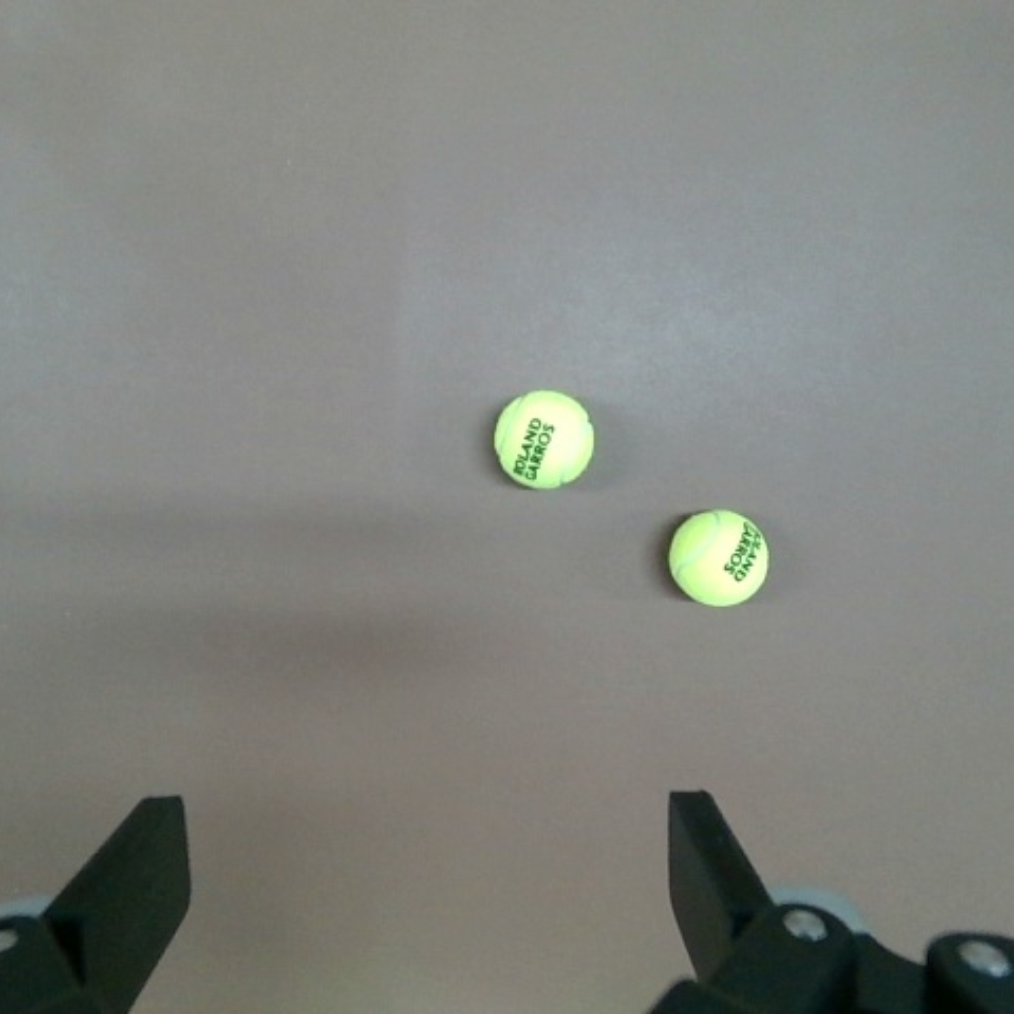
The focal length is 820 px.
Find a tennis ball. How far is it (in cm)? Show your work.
Pixel: (546, 434)
Edge pixels: (543, 391), (543, 489)
Apparent span = 489 - 391 = 98 px
Real span ≈ 6.6 cm
Depth = focal length * real span / apparent span = 820 * 6.6 / 98 = 55.2 cm
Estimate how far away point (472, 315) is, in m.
0.59
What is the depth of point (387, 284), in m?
0.59
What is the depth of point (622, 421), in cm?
60.3
